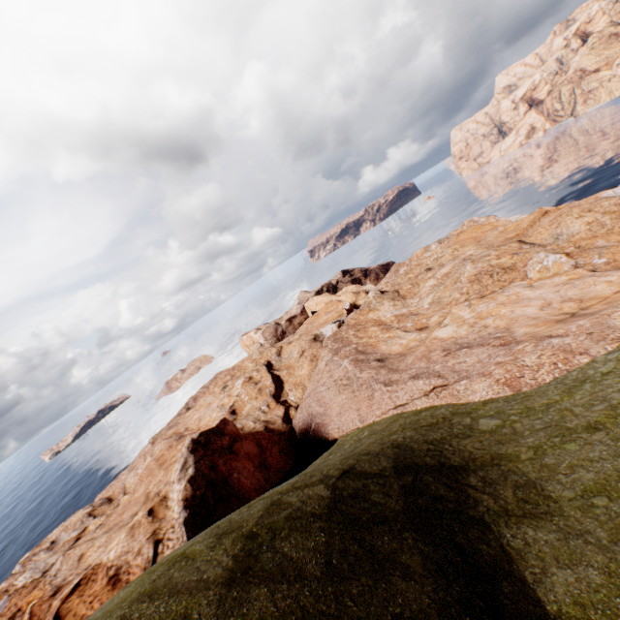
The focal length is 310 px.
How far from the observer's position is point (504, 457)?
42.9 feet

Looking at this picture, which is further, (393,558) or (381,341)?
(381,341)

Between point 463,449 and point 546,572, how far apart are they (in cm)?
648

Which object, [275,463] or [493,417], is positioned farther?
[275,463]

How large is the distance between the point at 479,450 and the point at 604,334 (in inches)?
435

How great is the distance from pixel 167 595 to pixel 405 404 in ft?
65.5

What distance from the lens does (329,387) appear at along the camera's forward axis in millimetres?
35469

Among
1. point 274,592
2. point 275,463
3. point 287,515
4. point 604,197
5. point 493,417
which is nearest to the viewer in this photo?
point 274,592

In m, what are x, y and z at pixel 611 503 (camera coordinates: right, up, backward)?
(8.91, -5.71, -9.16)

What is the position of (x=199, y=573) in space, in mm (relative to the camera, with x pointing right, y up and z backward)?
(-2946, -6986, -8234)

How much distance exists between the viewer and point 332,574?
7.70m

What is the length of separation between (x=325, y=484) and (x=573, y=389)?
13.6 metres

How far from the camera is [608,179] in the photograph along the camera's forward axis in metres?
66.4

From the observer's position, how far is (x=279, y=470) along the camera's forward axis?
27094 millimetres

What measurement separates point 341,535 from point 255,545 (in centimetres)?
248

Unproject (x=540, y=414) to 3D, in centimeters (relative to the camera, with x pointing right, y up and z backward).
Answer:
(1132, -513, -1526)

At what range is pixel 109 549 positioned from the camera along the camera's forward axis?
16.5 m

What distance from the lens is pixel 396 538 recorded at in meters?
8.86

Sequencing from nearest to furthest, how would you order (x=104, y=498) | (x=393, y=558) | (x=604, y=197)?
(x=393, y=558)
(x=604, y=197)
(x=104, y=498)

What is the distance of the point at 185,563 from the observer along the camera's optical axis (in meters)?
8.86

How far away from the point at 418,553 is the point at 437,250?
53427 millimetres

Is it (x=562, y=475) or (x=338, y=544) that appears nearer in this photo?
(x=338, y=544)

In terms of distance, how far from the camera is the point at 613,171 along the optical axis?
225ft
